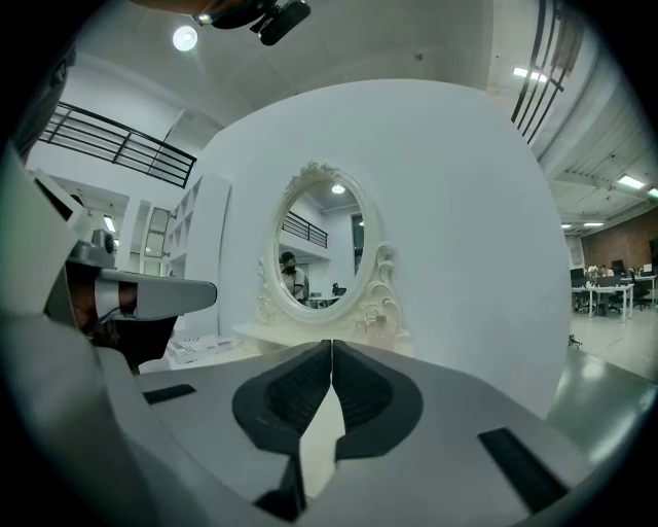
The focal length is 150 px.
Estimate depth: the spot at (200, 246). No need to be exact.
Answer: 0.88 meters
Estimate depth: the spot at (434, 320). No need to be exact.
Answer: 0.42 meters
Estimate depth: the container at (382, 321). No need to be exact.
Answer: 0.45 meters
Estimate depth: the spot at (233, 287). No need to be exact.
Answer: 0.88 meters
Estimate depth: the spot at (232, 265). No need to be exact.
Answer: 0.91 meters
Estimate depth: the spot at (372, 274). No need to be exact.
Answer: 0.49 meters
